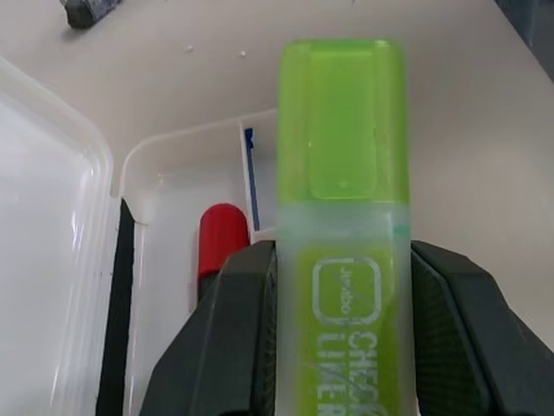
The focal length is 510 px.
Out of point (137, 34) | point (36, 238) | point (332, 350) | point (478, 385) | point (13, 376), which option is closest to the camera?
point (478, 385)

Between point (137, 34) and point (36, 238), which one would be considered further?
point (137, 34)

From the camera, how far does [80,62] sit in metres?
0.297

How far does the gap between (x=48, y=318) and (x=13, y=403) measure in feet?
0.090

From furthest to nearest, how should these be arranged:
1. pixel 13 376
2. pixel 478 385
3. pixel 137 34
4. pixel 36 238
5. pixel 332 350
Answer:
pixel 137 34 → pixel 36 238 → pixel 13 376 → pixel 332 350 → pixel 478 385

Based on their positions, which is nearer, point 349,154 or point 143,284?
point 349,154

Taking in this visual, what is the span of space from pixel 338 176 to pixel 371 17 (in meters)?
0.210

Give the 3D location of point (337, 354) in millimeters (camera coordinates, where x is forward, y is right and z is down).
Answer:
(81, 10, 24)

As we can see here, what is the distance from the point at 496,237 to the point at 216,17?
209mm

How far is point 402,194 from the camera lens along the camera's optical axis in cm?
8.9

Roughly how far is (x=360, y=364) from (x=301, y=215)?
0.027m

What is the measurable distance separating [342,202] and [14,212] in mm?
117

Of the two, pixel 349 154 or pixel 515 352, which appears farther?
pixel 349 154

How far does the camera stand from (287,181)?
0.092 meters

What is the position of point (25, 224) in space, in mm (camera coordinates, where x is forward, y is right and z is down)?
(161, -78, 5)

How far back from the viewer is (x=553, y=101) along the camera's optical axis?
0.207 m

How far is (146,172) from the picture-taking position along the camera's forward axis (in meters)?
0.209

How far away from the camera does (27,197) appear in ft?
0.549

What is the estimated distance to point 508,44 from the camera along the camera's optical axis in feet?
0.777

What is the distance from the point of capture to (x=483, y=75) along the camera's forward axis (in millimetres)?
225

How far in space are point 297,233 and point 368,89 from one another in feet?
0.098

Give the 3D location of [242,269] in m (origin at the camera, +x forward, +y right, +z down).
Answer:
(0.083, -0.006, 0.010)

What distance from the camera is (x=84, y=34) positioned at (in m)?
0.318
